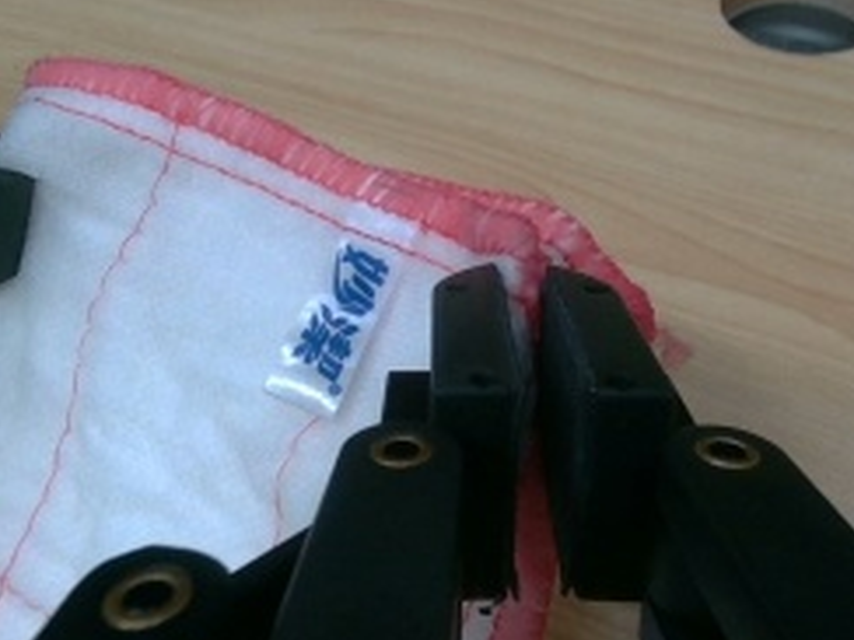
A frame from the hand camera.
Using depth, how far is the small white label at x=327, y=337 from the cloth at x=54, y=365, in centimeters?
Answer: 5.6 cm.
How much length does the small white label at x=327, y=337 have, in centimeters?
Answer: 2.5 cm.
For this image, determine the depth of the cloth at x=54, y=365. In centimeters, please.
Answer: 12.8 cm.
